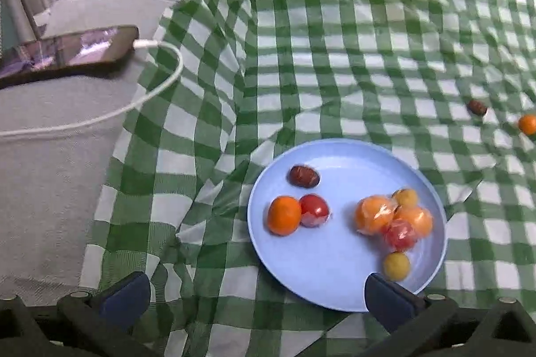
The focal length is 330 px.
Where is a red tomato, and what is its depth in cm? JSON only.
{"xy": [314, 210], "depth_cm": 30.7}
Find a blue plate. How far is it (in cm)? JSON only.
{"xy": [340, 276], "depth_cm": 28.7}
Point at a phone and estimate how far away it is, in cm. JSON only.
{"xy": [65, 54], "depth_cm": 24.9}
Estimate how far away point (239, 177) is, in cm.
35.7
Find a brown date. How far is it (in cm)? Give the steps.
Location: (304, 176)
Opposite edges: (288, 172), (319, 180)
Size in pixels = √((319 − 288)² + (180 − 172)²) = 32 px
Actual size ≈ 3.3 cm
Distance from the camera = focal length × actual size ÷ size in pixels = 330 × 3.3 ÷ 32 = 34.0 cm
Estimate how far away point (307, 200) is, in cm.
31.4
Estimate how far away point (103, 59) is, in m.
0.244
